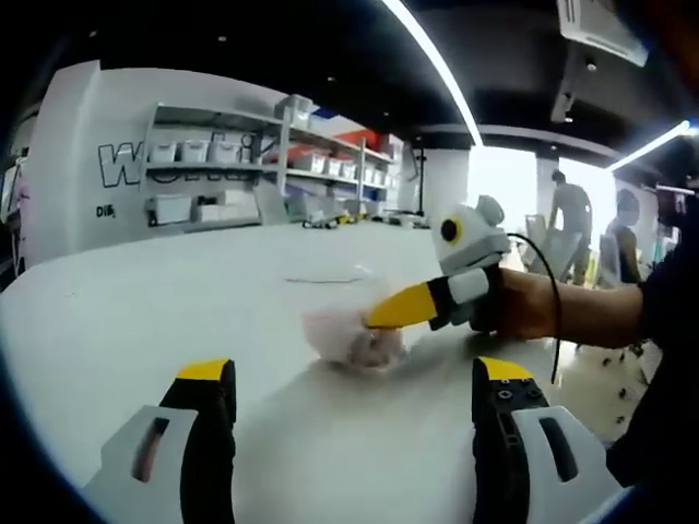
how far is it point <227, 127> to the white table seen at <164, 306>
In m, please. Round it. 2.61 m
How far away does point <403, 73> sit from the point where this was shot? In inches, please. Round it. 96 in
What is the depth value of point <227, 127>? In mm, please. 1975 mm
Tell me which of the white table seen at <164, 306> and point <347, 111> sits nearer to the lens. the white table seen at <164, 306>
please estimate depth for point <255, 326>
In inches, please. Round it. 9 in
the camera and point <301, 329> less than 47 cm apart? yes
